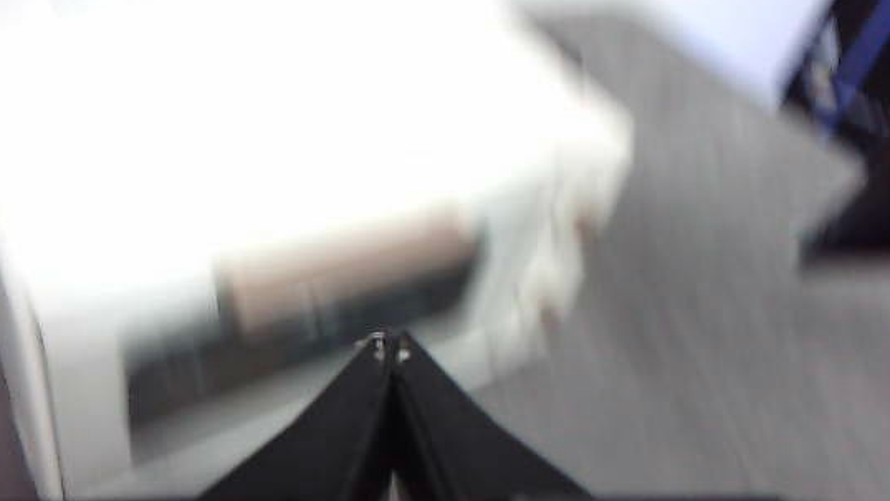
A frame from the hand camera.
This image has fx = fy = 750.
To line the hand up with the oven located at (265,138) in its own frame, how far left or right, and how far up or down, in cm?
Move 6.9 cm left and 3.7 cm down.
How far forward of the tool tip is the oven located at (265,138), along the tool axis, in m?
I'd say 0.286 m.
